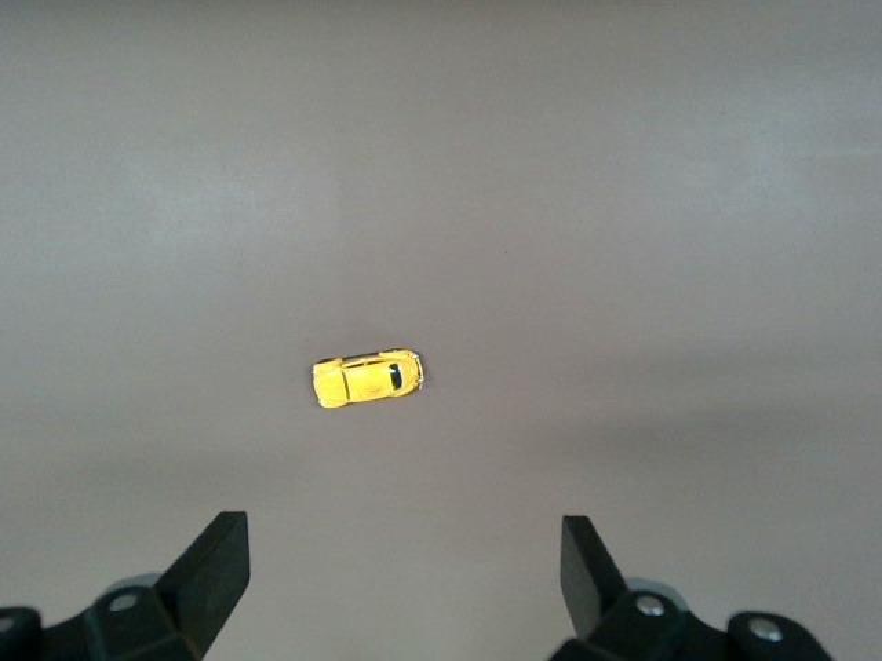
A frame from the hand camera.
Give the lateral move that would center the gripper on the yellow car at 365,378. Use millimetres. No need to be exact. left 62
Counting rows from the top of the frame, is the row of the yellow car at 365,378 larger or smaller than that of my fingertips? smaller
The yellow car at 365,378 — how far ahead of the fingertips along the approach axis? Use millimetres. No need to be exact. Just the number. 352
